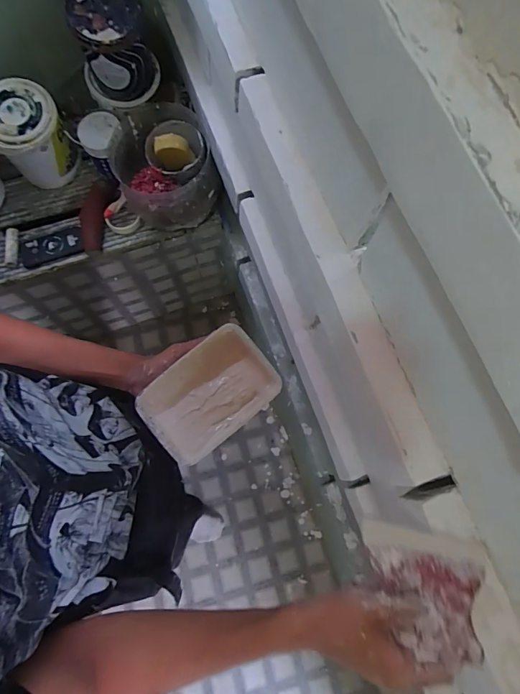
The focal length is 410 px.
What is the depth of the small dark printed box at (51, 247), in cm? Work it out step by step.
Endpoints: (19, 258), (81, 238)
Physical span ≈ 17.2 cm
Span in pixels = sqrt((81 - 19)^2 + (258 - 238)^2) = 65 px
Distance = focal length * physical span / span in pixels = 410 * 17.2 / 65 = 108.5 cm
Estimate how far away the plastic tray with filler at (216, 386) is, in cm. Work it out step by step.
Endpoints: (156, 437), (262, 352)
Physical span ≈ 17.8 cm
Span in pixels = sqrt((262 - 156)^2 + (437 - 352)^2) = 136 px
Distance = focal length * physical span / span in pixels = 410 * 17.8 / 136 = 53.7 cm
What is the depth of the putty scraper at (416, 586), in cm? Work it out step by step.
Endpoints: (423, 533), (423, 664)
Physical span ≈ 12.5 cm
Span in pixels = 664 - 533 = 131 px
Distance = focal length * physical span / span in pixels = 410 * 12.5 / 131 = 39.1 cm
